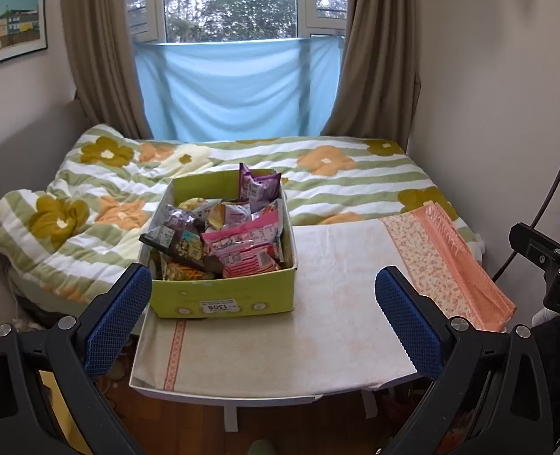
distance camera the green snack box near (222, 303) 15.7 inches
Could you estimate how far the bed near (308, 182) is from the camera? 44.5 inches
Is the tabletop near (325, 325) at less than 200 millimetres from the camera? no
